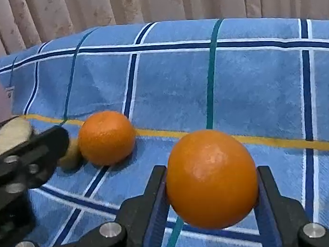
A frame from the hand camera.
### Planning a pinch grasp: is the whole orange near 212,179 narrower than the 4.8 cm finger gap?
Yep.

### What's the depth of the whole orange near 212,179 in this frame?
~9.8 cm.

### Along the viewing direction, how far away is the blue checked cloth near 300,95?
~21.7 cm.

